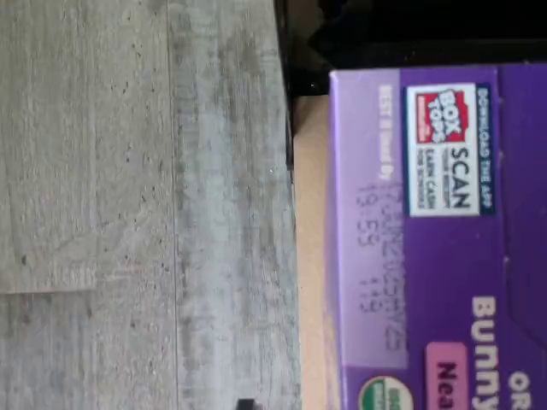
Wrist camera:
1. I'd like the distance from the camera to the spot at pixel 524,309.
(A) 0.094 m
(B) 0.137 m
A
2. The spot at pixel 524,309 from the spot at pixel 220,254, distance?
(A) 0.292 m
(B) 0.535 m
(C) 0.160 m
A
3. Say the depth of the spot at pixel 238,265.
(A) 0.649 m
(B) 0.212 m
(C) 1.136 m
(D) 0.371 m
D
4. Estimate the distance from the camera to the spot at pixel 104,112.
(A) 0.383 m
(B) 0.183 m
A
5. Taking 0.2 m as the threshold, is the spot at pixel 42,200 beyond it from the camera?
(A) Yes
(B) No
A
6. If I'm looking through this camera, how far away is the spot at pixel 18,202?
(A) 0.380 m
(B) 0.204 m
A
7. distance from camera to the spot at pixel 79,34?
(A) 0.059 m
(B) 0.111 m
(C) 0.207 m
(D) 0.389 m
D
